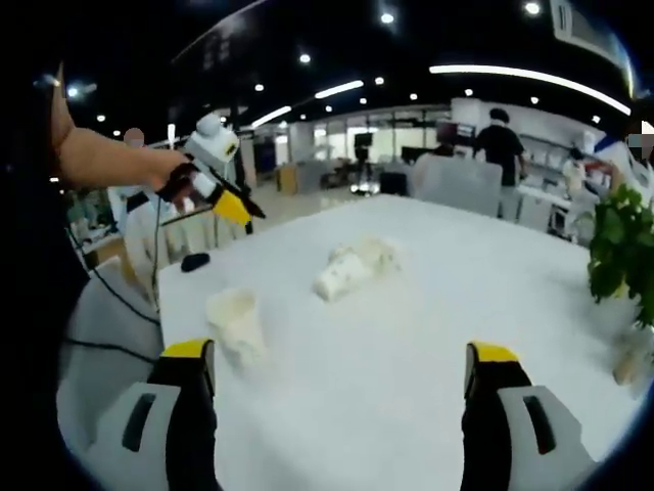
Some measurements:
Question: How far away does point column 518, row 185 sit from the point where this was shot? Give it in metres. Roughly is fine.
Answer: Approximately 1.63 m

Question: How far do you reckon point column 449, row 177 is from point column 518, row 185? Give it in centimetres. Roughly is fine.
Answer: Approximately 154 cm

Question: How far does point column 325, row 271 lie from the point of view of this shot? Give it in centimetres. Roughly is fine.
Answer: Approximately 39 cm

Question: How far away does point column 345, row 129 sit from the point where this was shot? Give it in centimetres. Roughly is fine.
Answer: Approximately 520 cm

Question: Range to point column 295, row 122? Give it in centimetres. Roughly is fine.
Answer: Approximately 513 cm

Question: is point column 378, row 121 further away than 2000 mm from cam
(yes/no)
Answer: Yes

